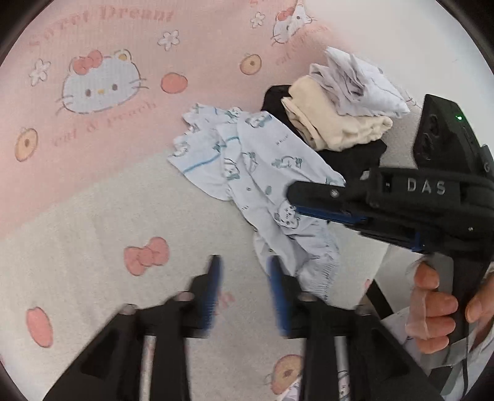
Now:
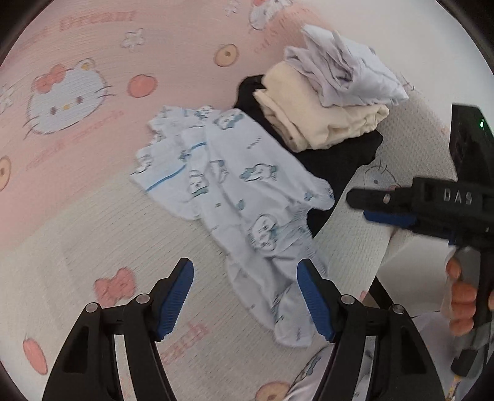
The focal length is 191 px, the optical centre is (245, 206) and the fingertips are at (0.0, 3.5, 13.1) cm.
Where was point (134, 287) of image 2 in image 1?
[167, 255]
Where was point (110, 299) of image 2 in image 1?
[140, 267]
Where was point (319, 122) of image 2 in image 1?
[335, 127]
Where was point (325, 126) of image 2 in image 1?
[340, 130]
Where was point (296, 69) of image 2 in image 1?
[318, 83]
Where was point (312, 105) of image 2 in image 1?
[330, 113]
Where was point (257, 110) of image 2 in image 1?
[283, 115]
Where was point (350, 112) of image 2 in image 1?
[360, 121]
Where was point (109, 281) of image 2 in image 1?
[140, 249]
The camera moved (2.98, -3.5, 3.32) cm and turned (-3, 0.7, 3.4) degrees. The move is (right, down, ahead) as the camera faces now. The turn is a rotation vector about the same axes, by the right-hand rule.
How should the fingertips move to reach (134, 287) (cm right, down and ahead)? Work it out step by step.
Same point in image 1: (167, 255)
Lens distortion: too large to triangulate
Depth by eye ≈ 16.2 cm
Right of the camera ≈ -11.6 cm
Down from the camera ≈ 8.5 cm
Offset = (right, down, depth) - fingertips = (-11.6, 8.5, 16.2) - (0.0, 3.5, 13.1) = (-11.6, 5.0, 3.1) cm
Between the fingers? no
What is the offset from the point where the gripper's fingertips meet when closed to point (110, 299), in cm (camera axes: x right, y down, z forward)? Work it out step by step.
Same point in image 1: (140, 267)
Lens distortion: too large to triangulate
Depth by eye ≈ 14.6 cm
Right of the camera ≈ -14.3 cm
Down from the camera ≈ 9.8 cm
Offset = (right, down, depth) - fingertips = (-14.3, 9.8, 14.6) - (0.0, 3.5, 13.1) = (-14.3, 6.3, 1.5) cm
Between the fingers? no
